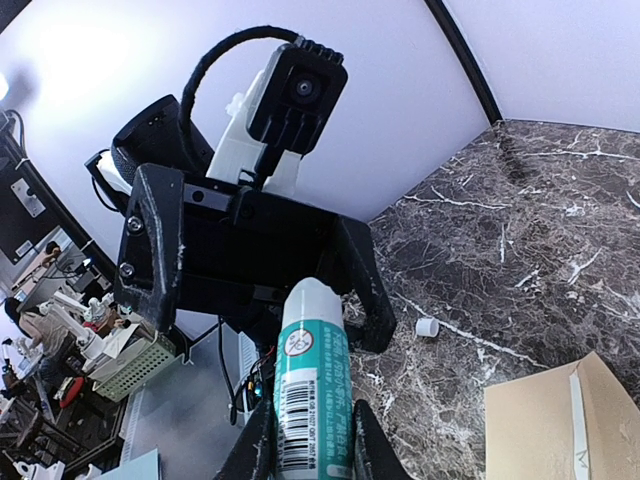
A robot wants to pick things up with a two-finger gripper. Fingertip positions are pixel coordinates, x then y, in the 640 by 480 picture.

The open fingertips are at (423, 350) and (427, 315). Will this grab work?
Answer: Yes

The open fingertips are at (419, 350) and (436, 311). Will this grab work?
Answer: Yes

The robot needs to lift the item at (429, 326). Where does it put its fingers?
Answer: [[412, 340], [444, 320]]

